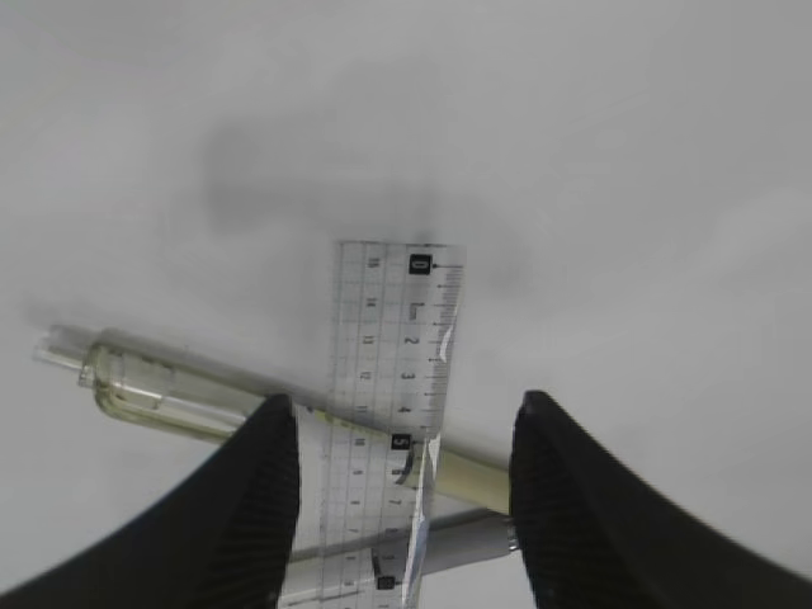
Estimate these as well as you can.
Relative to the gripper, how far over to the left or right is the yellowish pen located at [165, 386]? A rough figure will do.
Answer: 6 centimeters left to line up with the yellowish pen located at [165, 386].
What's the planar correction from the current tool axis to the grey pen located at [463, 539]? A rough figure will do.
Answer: 2 centimeters right and 7 centimeters down in the tool frame.
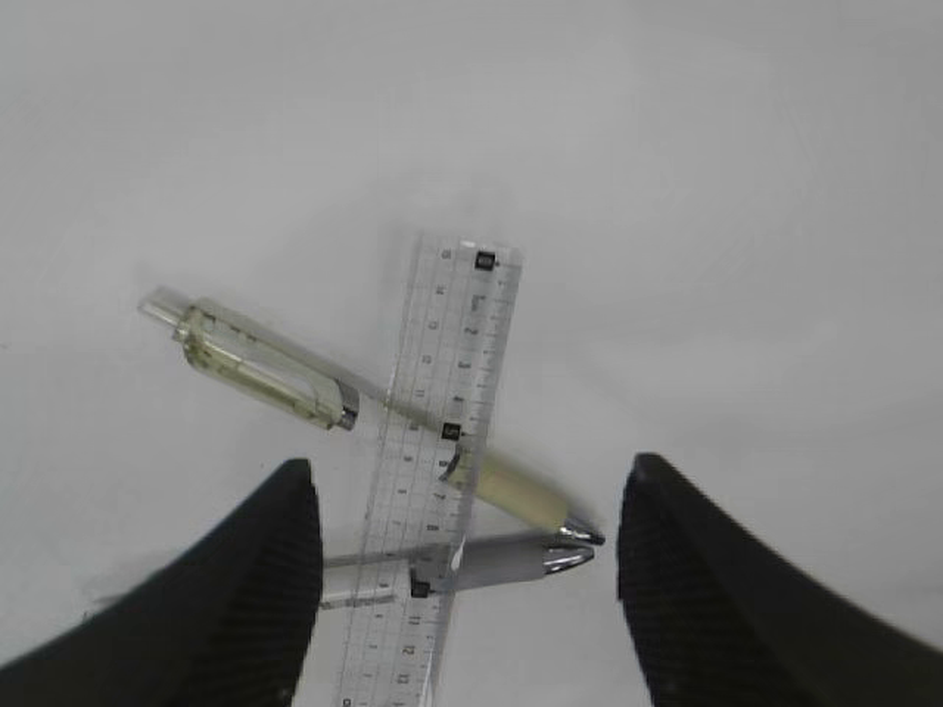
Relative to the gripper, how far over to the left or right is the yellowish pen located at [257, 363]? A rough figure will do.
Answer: 6 centimeters left to line up with the yellowish pen located at [257, 363].
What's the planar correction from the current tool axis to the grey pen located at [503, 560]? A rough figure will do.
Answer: 1 centimeter right and 8 centimeters down in the tool frame.
